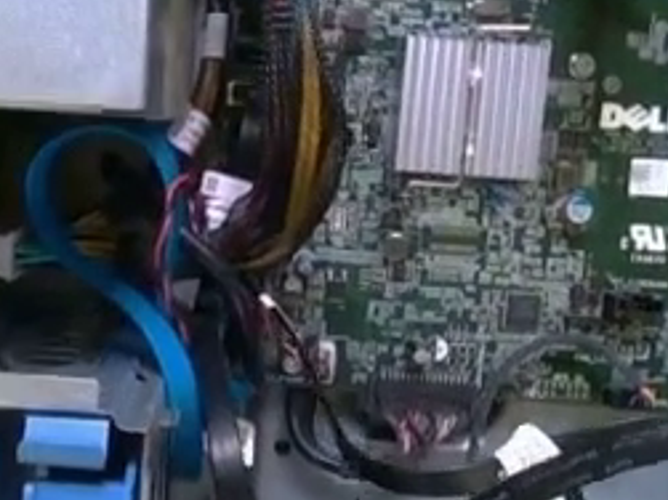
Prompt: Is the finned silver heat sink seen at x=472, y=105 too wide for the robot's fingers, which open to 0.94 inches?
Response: Yes

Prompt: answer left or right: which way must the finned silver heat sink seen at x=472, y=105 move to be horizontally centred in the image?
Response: Left

